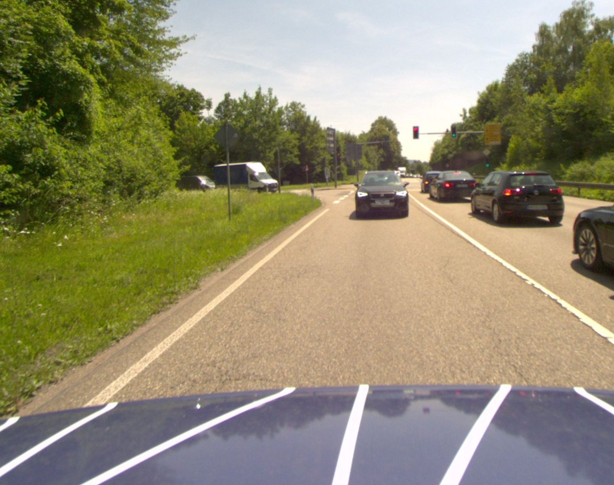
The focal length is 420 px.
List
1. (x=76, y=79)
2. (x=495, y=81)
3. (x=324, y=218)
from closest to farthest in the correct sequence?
(x=76, y=79) → (x=324, y=218) → (x=495, y=81)

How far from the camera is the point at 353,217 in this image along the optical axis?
15.4m

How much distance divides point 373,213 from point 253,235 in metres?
4.43

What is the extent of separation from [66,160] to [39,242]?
105 inches

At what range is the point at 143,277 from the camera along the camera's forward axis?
755 cm

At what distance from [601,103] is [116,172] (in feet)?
101

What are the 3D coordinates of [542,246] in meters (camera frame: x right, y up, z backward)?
(5.03, -0.10, -8.40)

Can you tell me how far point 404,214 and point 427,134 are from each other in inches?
1280

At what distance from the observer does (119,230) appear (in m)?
11.6

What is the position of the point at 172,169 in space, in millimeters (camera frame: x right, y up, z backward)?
(-5442, 3117, -18187)

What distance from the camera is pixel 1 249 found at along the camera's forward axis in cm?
806

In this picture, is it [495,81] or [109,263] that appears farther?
[495,81]

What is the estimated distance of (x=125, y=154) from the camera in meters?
14.6

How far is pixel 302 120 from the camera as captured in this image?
72.7 metres

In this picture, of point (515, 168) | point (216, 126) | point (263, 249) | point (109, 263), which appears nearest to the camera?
point (109, 263)

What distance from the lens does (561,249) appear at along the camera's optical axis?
315 inches

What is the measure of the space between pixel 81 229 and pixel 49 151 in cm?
181

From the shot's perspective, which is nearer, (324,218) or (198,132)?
(324,218)

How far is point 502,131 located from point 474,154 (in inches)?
714

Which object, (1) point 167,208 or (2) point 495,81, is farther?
(2) point 495,81

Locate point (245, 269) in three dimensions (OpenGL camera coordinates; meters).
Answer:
(-0.98, -0.42, -7.63)

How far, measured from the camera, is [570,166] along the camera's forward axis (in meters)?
27.5

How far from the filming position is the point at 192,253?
9331mm
